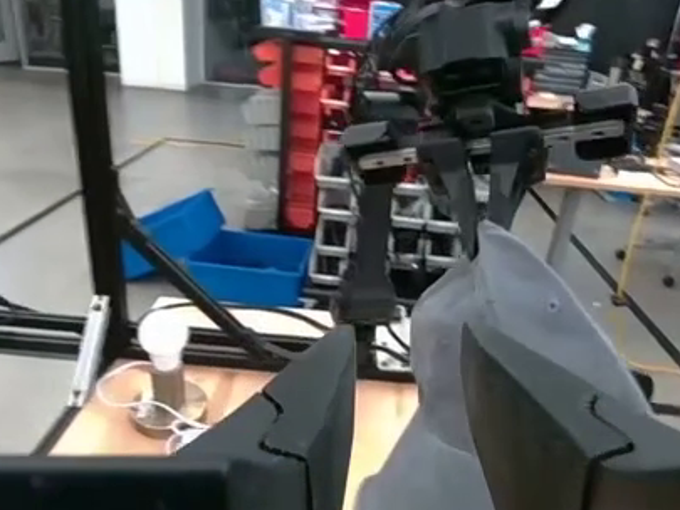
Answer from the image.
How far from the camera would you say the spot at pixel (234, 203) is? Answer in a sentence.
Answer: It's about 12.1 ft away.
I need to know which is nearer the camera, the spot at pixel (338, 374) or the spot at pixel (410, 158). Answer in a sentence.
Answer: That's the spot at pixel (338, 374).
Determine whether the spot at pixel (57, 138) is located at a distance greater than 30 ft from the camera. (Y/N)
Answer: N
Relative to the camera, is the spot at pixel (618, 36) farther off than the spot at pixel (613, 442)? (Y/N)
Answer: Y
Not the pixel distance, the real one: how far is the spot at pixel (667, 292) from the spot at pixel (338, 374)? Answer in a sentence.
Answer: They're about 12.2 ft apart.
How far into the scene is the spot at pixel (667, 292), counting from the camera? Tell me briefly.
Answer: 10.5 ft or so.
Using depth, how far is the spot at pixel (618, 36) from the spot at pixel (57, 138)? Answer in a sentence.
Answer: They're about 16.6 ft apart.
